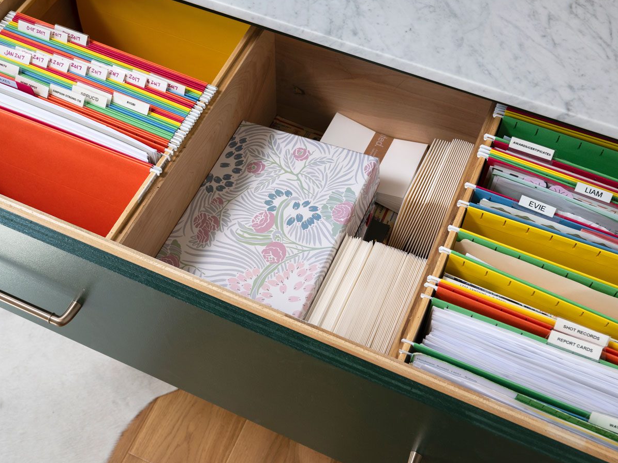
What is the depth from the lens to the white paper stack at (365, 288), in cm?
107.3
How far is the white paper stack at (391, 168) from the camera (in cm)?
137.2
